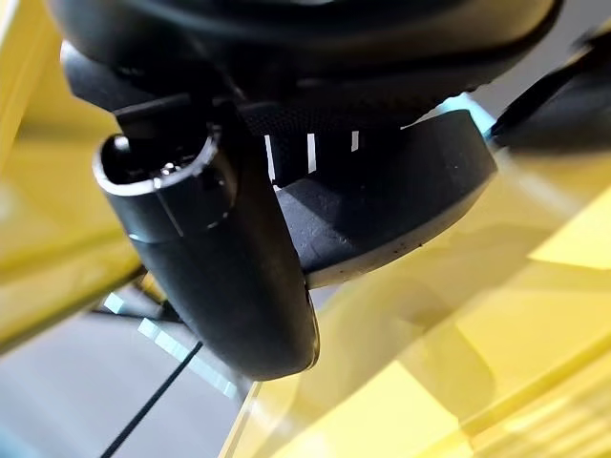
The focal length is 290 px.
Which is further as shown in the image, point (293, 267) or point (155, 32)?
point (293, 267)

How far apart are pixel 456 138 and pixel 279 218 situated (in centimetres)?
6.0

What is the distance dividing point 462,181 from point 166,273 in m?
0.083

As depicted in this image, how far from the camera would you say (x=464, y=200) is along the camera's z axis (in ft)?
0.278

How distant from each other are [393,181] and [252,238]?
0.044 metres

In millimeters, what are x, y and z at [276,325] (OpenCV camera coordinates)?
(-7, 23, 76)

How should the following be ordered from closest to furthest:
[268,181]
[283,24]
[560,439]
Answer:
[283,24] → [268,181] → [560,439]

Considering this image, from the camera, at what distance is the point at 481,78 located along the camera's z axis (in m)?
0.057

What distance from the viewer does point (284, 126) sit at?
0.063 m

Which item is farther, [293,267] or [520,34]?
[293,267]

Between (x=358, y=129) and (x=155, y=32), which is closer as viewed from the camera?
(x=155, y=32)

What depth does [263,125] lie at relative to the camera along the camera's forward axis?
2.44 inches

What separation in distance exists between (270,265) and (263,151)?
0.027 meters

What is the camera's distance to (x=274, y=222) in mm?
67

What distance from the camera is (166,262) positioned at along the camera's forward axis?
0.061 metres

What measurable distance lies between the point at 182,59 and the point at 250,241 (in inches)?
1.36

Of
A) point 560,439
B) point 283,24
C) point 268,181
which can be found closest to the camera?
point 283,24

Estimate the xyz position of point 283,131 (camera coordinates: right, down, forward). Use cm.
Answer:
(-0.5, -2.4, 6.5)

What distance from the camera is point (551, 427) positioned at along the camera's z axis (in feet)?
0.592

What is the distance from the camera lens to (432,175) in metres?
0.082

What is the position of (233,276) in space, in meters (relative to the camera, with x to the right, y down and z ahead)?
(-0.016, 0.009, 0.066)

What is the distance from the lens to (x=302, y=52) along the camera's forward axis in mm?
47

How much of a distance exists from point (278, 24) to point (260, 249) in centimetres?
4.1
